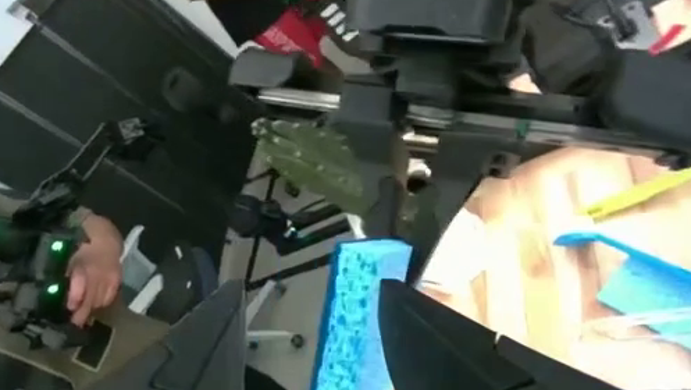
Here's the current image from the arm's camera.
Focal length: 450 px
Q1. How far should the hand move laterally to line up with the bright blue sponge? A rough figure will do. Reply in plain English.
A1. To be in line with the bright blue sponge, the fingertips should slide 0.01 metres to the right.

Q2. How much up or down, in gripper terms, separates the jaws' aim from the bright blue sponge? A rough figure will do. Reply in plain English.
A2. To bring the jaws onto the bright blue sponge vertically in the wrist view, the gripper should travel 0.03 metres down.

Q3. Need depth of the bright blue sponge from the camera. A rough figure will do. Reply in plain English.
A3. In this image, the depth of the bright blue sponge is roughly 0.13 metres.

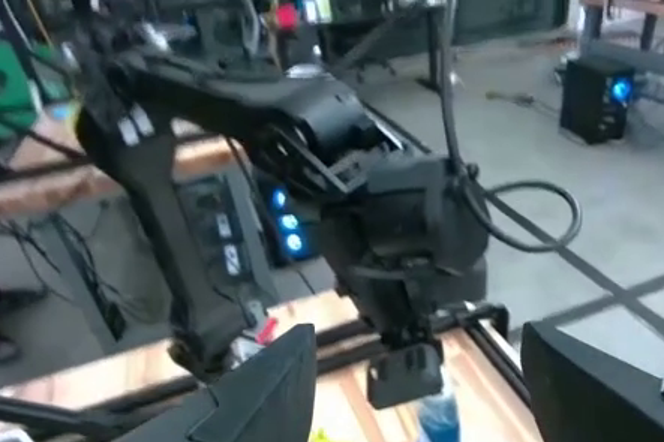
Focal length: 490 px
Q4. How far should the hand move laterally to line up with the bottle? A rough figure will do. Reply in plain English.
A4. To be in line with the bottle, the fingertips should slide 0.04 metres to the right.

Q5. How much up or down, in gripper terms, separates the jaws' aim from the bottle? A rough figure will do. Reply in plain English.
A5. To bring the jaws onto the bottle vertically in the wrist view, the gripper should travel 0.26 metres down.

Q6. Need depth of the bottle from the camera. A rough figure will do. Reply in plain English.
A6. In this image, the depth of the bottle is roughly 0.49 metres.

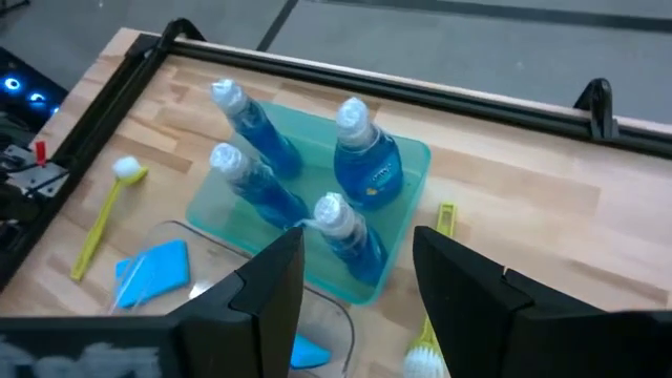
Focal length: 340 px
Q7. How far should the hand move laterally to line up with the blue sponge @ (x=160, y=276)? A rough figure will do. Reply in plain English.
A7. To be in line with the blue sponge @ (x=160, y=276), the fingertips should slide 0.25 metres to the left.

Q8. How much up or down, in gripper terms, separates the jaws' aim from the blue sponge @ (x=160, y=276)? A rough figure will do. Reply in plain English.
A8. To bring the jaws onto the blue sponge @ (x=160, y=276) vertically in the wrist view, the gripper should travel 0.22 metres down.

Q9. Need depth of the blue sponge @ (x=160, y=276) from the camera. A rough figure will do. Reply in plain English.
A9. In this image, the depth of the blue sponge @ (x=160, y=276) is roughly 0.45 metres.

